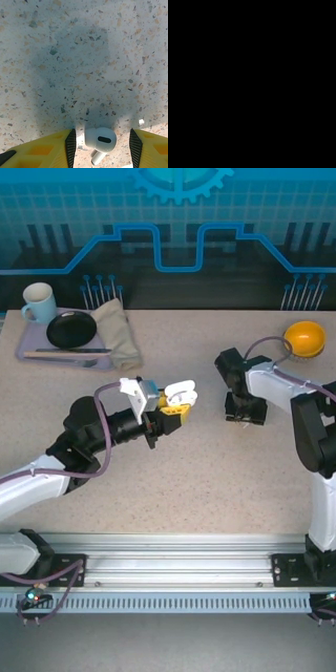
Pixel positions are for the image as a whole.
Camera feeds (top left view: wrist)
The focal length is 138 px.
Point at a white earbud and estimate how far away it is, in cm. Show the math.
Pixel: (100, 137)
Edges: (90, 147), (116, 139)
Apparent size = sqrt((116 - 90)^2 + (147 - 139)^2) = 27 px
Real size: about 1.8 cm
Distance = focal length * real size / apparent size = 138 * 1.8 / 27 = 9.2 cm
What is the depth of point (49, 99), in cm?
8.6
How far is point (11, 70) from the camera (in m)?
0.079
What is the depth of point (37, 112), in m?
0.087
